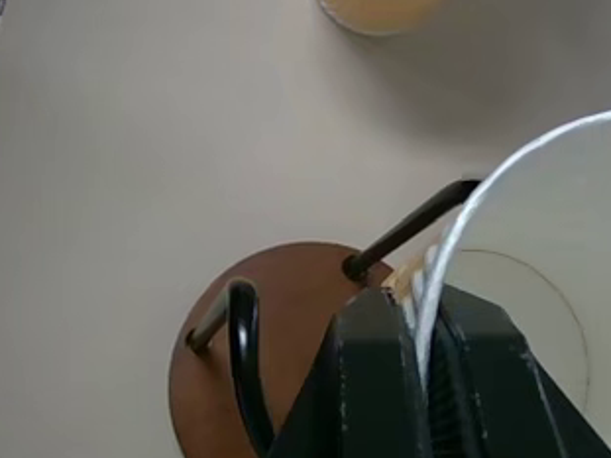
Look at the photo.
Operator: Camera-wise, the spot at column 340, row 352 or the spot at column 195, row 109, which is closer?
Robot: The spot at column 340, row 352.
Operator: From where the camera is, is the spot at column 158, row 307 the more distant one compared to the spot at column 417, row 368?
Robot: Yes.
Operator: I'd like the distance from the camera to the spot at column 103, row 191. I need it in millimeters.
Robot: 291 millimeters.
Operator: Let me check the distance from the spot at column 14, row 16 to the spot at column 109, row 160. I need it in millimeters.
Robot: 69 millimeters.
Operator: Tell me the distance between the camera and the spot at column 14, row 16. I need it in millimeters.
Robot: 302 millimeters.
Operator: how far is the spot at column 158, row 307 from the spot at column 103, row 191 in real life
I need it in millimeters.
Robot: 48 millimeters.
